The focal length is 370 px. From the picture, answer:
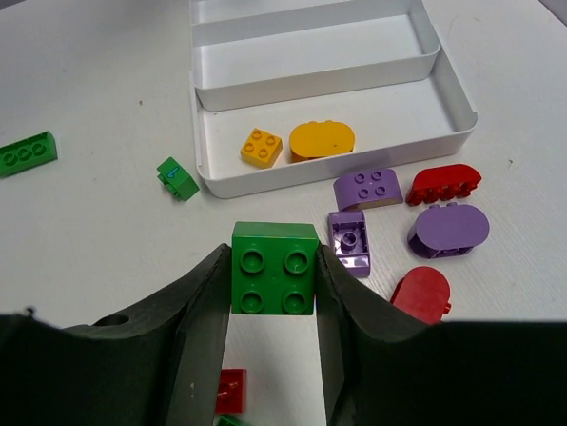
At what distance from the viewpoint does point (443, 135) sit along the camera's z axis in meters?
0.34

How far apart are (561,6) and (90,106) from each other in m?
0.57

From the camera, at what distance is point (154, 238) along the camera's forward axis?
371mm

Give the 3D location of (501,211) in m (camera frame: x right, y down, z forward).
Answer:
(0.210, -0.002, 0.351)

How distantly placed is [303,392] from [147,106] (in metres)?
0.35

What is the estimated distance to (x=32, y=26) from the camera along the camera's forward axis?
1.643 ft

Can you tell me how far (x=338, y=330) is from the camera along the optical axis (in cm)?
7.9

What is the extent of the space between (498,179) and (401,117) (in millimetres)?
116

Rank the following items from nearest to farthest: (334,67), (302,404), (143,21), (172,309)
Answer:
(172,309) < (302,404) < (334,67) < (143,21)

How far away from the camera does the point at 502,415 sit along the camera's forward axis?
28 millimetres

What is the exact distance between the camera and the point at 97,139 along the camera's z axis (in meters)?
0.42

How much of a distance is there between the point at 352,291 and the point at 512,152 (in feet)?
1.18

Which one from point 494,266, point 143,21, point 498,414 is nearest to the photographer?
point 498,414

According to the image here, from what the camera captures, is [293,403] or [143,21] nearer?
[293,403]

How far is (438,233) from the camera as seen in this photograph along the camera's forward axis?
1.041 ft

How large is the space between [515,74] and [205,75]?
35.2cm

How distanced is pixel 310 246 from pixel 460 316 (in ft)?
0.81

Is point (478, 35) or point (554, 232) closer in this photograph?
point (554, 232)

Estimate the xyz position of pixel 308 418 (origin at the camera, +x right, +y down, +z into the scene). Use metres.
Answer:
(0.021, 0.167, 0.301)

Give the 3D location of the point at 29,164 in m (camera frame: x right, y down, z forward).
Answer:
(-0.277, -0.053, 0.407)

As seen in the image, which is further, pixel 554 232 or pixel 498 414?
pixel 554 232

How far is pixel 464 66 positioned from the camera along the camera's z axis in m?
0.42

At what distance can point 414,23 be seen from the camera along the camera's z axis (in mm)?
437
